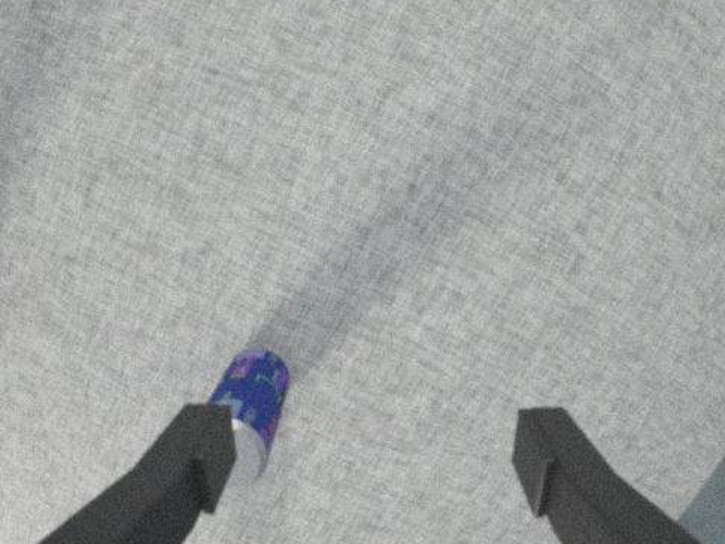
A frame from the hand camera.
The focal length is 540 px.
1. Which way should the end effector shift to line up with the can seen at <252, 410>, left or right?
left
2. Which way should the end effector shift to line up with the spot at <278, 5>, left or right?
left
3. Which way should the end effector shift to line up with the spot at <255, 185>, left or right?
left
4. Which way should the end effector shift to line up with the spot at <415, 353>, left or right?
right
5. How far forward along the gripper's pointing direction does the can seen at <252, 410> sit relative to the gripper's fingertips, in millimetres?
about 191 millimetres
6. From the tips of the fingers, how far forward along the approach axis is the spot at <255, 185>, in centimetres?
about 30.2 centimetres
